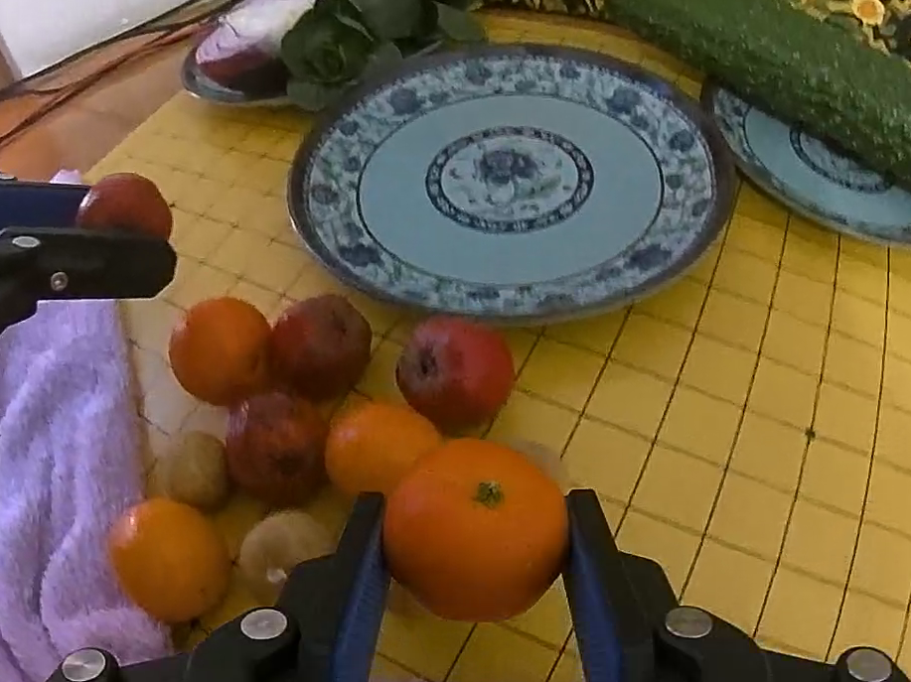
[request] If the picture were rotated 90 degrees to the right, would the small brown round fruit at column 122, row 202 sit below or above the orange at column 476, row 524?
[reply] above
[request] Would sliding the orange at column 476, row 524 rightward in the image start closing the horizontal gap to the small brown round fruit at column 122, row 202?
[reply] no
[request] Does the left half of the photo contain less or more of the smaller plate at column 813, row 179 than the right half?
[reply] less
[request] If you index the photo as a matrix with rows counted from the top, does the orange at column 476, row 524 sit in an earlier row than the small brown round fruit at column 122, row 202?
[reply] no
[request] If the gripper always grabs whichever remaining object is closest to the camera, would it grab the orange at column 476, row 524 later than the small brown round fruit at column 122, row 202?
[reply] no
